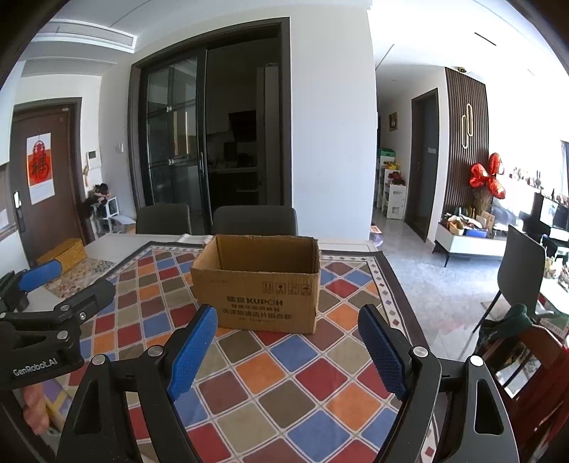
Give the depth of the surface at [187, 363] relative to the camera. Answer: The estimated depth of the surface at [187, 363] from the camera is 8 cm.
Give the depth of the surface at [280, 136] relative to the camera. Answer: The estimated depth of the surface at [280, 136] from the camera is 146 cm.
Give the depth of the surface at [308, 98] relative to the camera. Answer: The estimated depth of the surface at [308, 98] from the camera is 124 cm.
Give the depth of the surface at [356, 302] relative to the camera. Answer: The estimated depth of the surface at [356, 302] from the camera is 50 cm.
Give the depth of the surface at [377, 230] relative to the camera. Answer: The estimated depth of the surface at [377, 230] from the camera is 220 cm.
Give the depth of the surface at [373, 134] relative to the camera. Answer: The estimated depth of the surface at [373, 134] from the camera is 129 cm.
